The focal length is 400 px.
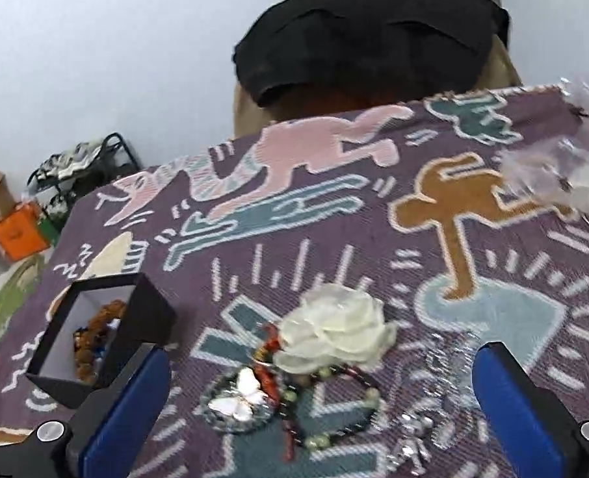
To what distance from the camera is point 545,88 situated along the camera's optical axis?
0.441m

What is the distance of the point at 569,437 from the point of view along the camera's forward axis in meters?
0.061

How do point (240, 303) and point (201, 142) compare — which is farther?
point (201, 142)

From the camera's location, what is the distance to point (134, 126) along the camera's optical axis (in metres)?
1.878

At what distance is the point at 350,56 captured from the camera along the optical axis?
25.34 inches

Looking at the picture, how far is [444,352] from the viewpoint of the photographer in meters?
0.254

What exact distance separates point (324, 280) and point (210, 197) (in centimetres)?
23.7

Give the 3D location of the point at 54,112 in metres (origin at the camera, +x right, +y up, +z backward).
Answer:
(-1.300, 0.676, -1.803)

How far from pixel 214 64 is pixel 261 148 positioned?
135.8 centimetres

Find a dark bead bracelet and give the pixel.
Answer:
[347,414]

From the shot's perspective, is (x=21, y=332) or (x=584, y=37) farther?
(x=584, y=37)

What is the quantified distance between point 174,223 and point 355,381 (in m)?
0.325

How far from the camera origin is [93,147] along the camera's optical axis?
1.817m

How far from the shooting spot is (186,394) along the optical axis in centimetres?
29.6

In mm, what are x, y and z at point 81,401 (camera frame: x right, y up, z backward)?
(-183, -136, -286)

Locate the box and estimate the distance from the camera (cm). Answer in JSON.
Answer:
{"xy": [148, 303], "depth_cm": 33.7}

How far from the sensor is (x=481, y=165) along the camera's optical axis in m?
0.384

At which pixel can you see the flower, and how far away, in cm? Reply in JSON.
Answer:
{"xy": [333, 323], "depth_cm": 27.8}

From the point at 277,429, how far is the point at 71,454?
0.681 ft

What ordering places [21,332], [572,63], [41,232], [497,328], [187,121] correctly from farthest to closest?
1. [41,232]
2. [187,121]
3. [572,63]
4. [21,332]
5. [497,328]
